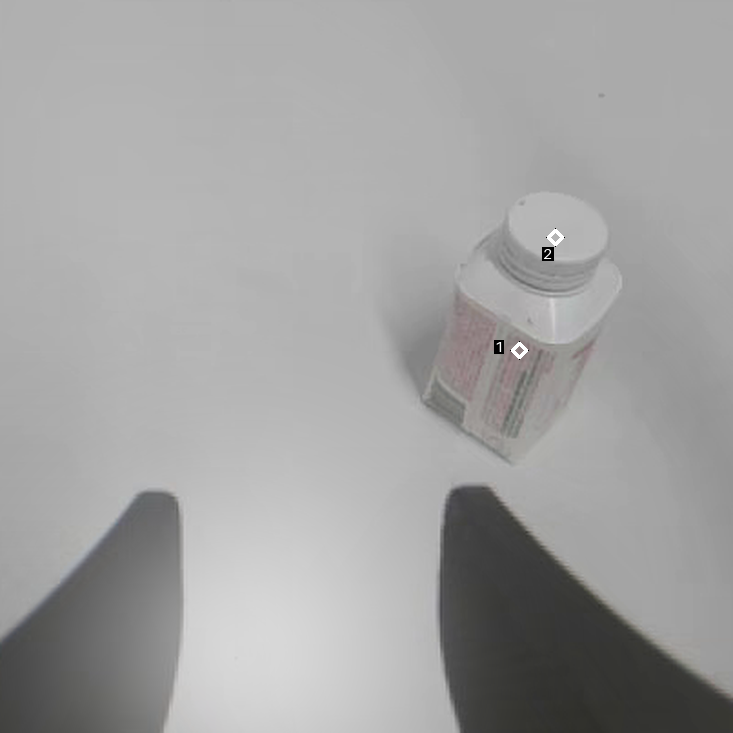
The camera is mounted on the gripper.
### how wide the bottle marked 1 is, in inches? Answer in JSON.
{"result_in": 2.3}

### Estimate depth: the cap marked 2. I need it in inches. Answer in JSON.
{"result_in": 12.7}

